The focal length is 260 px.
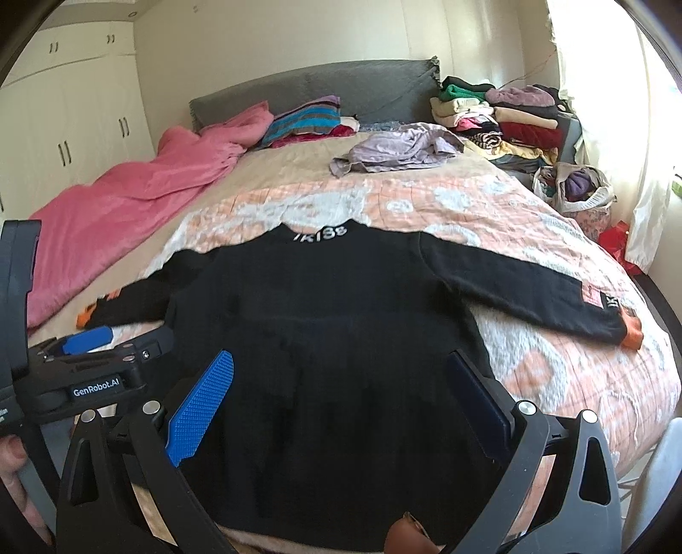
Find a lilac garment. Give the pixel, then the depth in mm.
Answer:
(397, 147), 821 mm

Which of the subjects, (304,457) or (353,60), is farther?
(353,60)

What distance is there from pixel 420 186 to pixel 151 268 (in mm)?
674

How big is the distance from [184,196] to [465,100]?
5.639 feet

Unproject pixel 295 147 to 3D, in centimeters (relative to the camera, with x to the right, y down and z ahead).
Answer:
(-26.8, -80.5, 143.8)

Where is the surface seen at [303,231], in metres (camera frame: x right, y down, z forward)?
(-0.069, -0.092, 0.499)

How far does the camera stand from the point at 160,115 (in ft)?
6.08

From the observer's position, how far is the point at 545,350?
0.21 metres

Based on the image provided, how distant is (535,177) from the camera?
3.816 feet

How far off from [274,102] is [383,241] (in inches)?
78.95

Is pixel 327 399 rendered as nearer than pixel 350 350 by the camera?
Yes

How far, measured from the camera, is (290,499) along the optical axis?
0.490ft

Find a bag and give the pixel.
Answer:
(576, 187)

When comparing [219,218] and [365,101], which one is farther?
[365,101]

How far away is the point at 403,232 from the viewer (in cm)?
41.6

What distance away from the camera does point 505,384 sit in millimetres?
202

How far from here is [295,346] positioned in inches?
10.34

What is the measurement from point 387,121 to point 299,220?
1693 mm

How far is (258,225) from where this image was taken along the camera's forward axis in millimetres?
549
